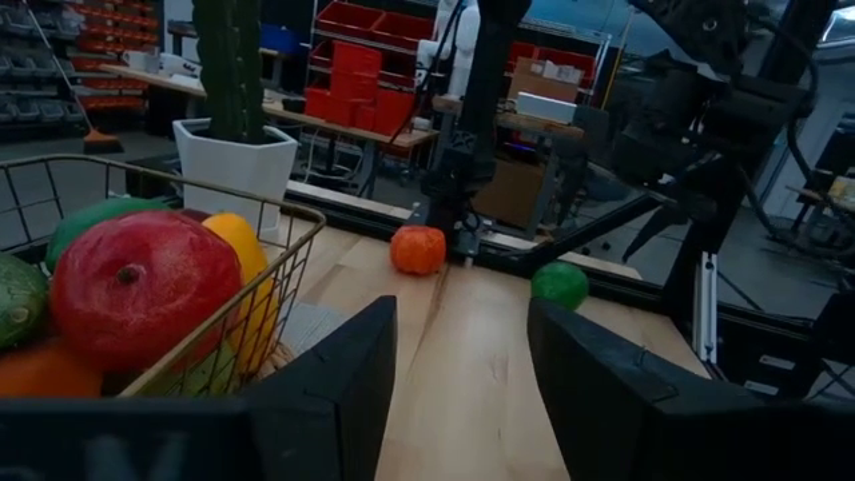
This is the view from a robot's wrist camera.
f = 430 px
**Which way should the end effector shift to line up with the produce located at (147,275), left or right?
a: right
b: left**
b: left

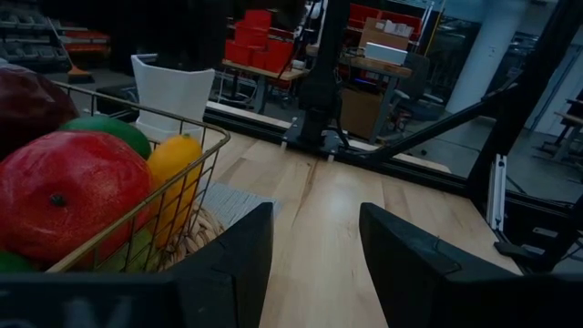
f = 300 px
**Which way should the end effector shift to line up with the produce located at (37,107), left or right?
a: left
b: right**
a: left

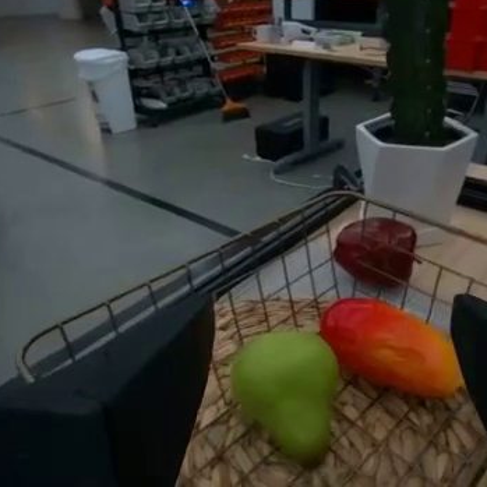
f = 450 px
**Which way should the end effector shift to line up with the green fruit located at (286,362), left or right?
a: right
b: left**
b: left

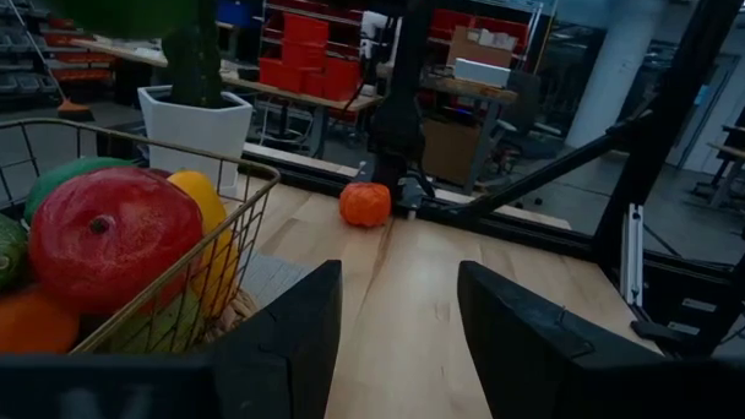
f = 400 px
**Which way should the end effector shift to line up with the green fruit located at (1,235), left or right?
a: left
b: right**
a: left

